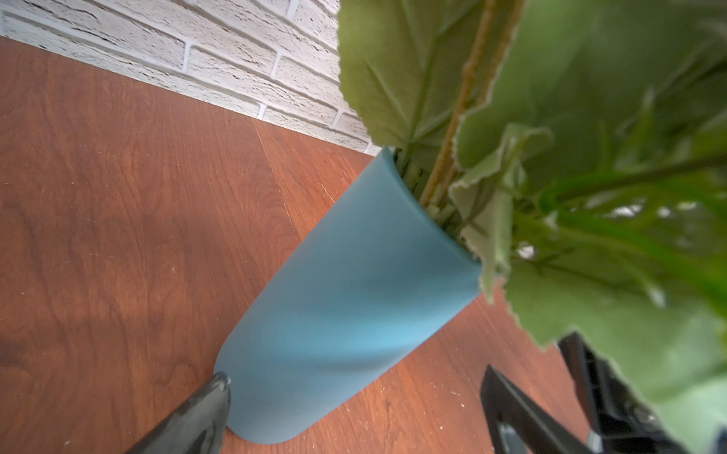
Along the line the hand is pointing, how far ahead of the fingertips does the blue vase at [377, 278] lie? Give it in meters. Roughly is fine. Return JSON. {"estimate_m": 0.02}
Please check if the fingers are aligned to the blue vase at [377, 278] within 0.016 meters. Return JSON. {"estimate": false}
